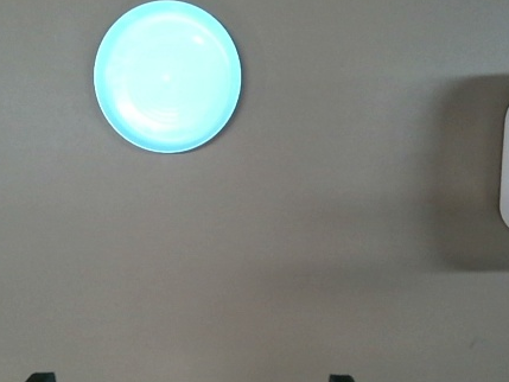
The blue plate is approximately 18.5 cm in width.
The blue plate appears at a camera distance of 58.5 cm.
